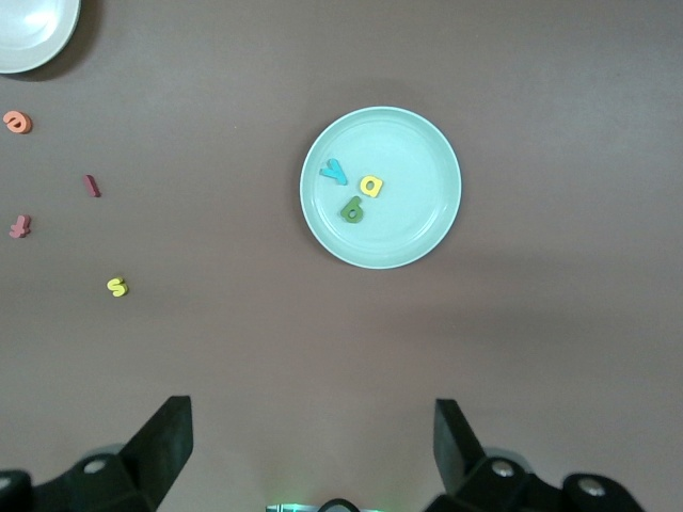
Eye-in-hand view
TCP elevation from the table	39.3 cm.
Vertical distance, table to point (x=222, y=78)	0.0 cm.
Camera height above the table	53.6 cm.
